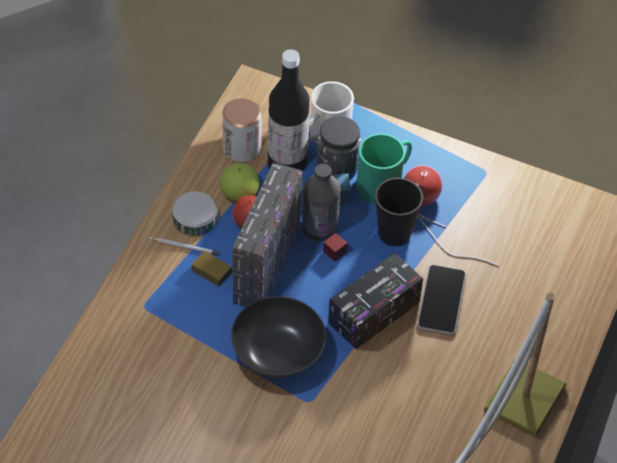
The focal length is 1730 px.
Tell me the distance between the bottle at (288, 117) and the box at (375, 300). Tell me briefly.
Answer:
Just about 0.39 meters.
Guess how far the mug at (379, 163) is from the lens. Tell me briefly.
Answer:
3.33 meters or so.
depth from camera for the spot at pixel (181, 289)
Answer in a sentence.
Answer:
It's roughly 3.16 meters from the lens.
